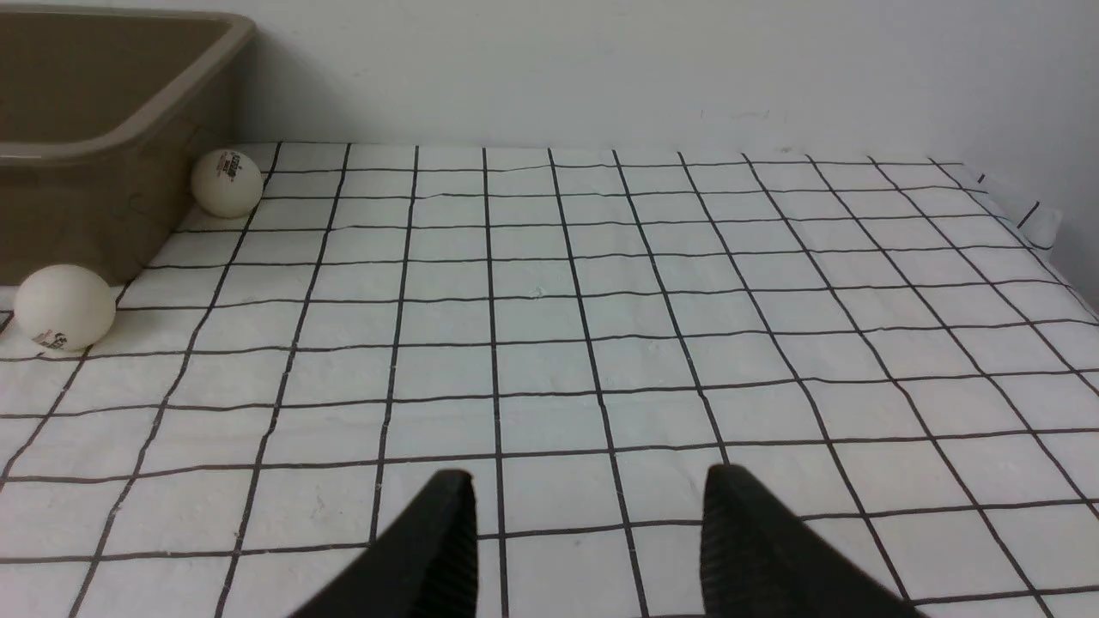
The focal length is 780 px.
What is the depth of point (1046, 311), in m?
0.437
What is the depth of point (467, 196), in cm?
51.6
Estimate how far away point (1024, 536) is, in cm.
31.2
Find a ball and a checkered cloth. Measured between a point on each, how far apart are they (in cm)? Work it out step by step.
Ball: pixel (63, 297), depth ~ 35.6 cm
Checkered cloth: pixel (570, 323), depth ~ 40.9 cm
Difference in the image plane ~ 23.2 cm
Depth difference = 40.9 - 35.6 = 5.3 cm
Straight-line distance = sqrt(difference in the image plane**2 + depth difference**2) = sqrt(23.2**2 + 5.3**2) = 23.8 cm
